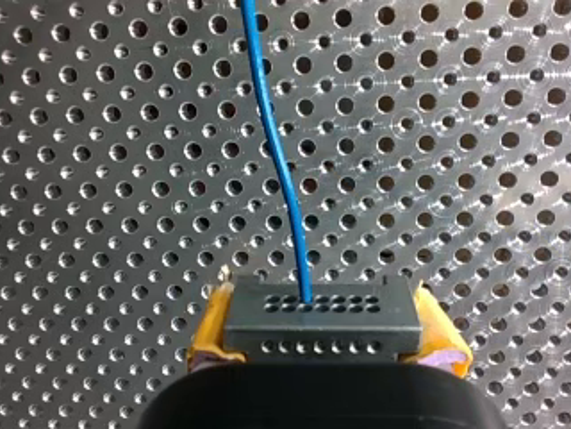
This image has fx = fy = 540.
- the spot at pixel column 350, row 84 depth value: 26 cm
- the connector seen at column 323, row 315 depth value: 11 cm
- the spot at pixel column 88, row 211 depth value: 30 cm
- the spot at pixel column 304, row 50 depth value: 26 cm
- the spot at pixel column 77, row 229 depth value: 31 cm
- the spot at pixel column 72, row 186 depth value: 30 cm
